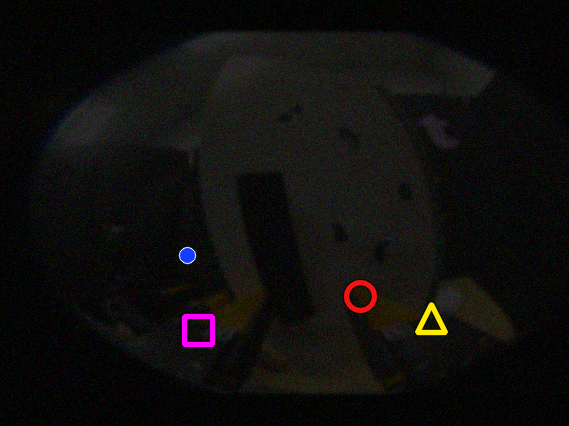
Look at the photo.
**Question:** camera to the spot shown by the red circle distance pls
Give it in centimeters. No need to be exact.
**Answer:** 12 centimeters

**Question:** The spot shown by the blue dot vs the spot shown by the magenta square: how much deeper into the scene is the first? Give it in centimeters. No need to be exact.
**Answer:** 63 centimeters

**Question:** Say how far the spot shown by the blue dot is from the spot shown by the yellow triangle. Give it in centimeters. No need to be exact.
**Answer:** 84 centimeters

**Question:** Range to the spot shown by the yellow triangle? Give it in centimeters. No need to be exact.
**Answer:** 5 centimeters

